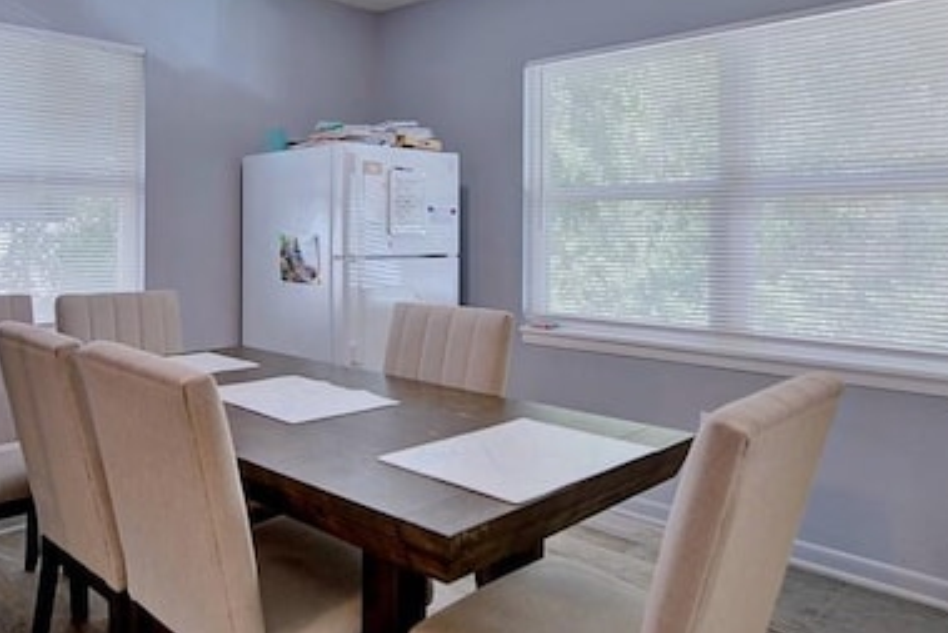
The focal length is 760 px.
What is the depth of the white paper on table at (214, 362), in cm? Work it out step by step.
Edge pixels: (178, 362), (258, 362)
Actual size ≈ 26.7 cm
Size in pixels = 258 − 178 = 80 px
Distance = focal length × actual size / size in pixels = 760 × 26.7 / 80 = 253.7 cm
